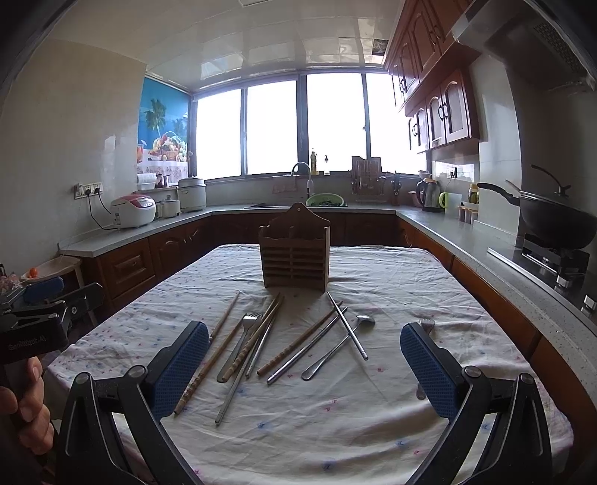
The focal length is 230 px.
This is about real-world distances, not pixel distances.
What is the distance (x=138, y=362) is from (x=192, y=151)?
2.71 metres

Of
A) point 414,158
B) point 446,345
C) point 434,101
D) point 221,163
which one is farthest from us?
point 221,163

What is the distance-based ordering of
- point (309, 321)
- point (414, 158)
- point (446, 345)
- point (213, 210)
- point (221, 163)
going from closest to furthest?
point (446, 345) < point (309, 321) < point (213, 210) < point (414, 158) < point (221, 163)

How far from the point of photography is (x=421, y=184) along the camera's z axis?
1486 millimetres

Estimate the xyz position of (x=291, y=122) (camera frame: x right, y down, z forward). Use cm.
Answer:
(-13.0, -140.7, 213.6)

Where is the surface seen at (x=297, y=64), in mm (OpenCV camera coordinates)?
(-67, -2015, 1790)

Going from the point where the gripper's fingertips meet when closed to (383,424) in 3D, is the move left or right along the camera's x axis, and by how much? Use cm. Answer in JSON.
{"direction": "right", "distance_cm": 8.2}

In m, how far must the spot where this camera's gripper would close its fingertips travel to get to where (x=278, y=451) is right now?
0.15

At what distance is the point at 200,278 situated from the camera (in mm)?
567

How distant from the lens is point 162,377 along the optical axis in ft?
0.20

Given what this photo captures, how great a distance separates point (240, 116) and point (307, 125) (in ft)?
2.59

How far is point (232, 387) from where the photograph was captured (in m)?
0.24

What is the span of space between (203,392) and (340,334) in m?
0.22

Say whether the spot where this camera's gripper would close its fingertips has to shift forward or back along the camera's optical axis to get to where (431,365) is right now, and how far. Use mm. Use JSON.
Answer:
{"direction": "back", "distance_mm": 54}

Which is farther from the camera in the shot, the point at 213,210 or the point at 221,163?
the point at 221,163

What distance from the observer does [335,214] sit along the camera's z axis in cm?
159.1

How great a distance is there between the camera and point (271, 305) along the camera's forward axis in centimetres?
43.2

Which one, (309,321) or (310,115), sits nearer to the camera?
(309,321)

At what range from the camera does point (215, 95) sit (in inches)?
83.05

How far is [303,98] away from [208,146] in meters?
1.23

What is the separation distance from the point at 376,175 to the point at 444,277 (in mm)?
1523

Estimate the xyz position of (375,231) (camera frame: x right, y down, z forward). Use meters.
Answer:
(0.512, -0.177, 1.567)

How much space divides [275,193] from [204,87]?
1.71 metres

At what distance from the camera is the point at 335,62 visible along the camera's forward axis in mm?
1716

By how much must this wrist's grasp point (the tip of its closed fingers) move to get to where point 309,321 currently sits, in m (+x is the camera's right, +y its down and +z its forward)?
(0.009, 0.076, 0.258)

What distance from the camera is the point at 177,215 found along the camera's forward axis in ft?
5.19

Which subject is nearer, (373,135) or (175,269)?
(175,269)
